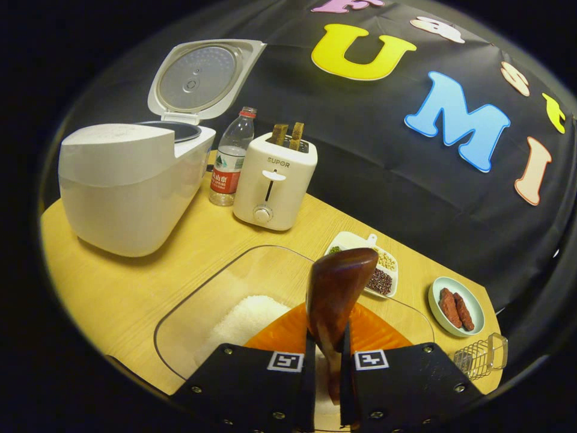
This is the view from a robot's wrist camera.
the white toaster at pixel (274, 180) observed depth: 11.1 inches
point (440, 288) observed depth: 12.6 inches
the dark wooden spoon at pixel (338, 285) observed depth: 2.8 inches
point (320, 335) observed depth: 3.2 inches
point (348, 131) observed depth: 20.2 inches
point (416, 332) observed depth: 8.4 inches
